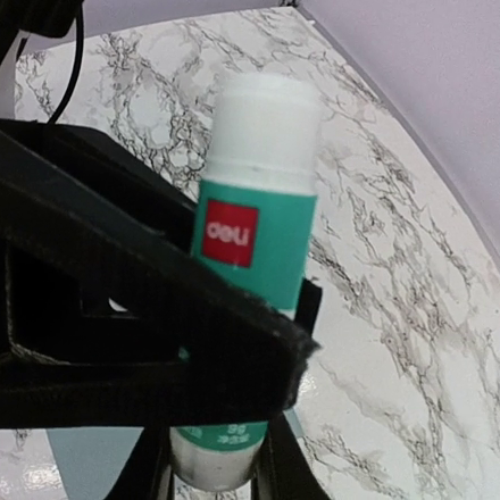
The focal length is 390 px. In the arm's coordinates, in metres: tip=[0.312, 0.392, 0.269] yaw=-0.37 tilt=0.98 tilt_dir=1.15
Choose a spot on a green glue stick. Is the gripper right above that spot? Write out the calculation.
Green glue stick: pixel (257, 201)
Spot straight below the gripper: (202, 423)
Error right in the image ≈ 0.003 m
Error up in the image ≈ 0.029 m
Image right, in the arm's axes = (cos(yaw), sin(yaw)) = (cos(-0.37), sin(-0.37)) = (0.932, -0.362)
Image up, in the arm's axes = (-sin(yaw), cos(yaw)) = (0.362, 0.932)
Move = error right · image right + error up · image up = 0.003 · (0.932, -0.362) + 0.029 · (0.362, 0.932) = (0.013, 0.026) m
Goal = tip + move = (0.312, 0.392) + (0.013, 0.026) = (0.325, 0.418) m
Distance to move = √(0.013² + 0.026²) = 0.029 m
Lined up (within 0.02 m)? 0.029 ≥ 0.02, so no
